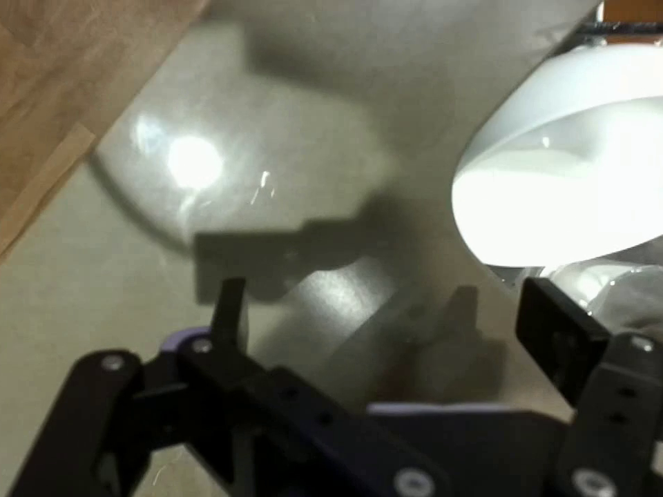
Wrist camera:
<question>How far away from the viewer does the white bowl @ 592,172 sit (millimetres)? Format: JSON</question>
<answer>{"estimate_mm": 353}</answer>
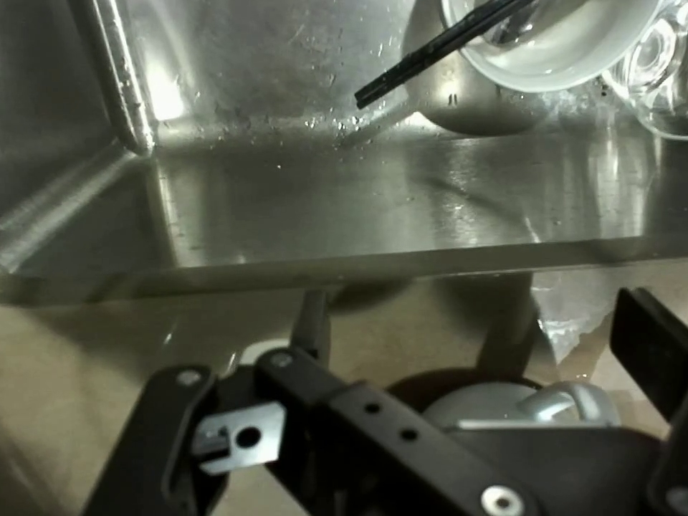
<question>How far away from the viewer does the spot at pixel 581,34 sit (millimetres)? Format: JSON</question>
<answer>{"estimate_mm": 277}</answer>
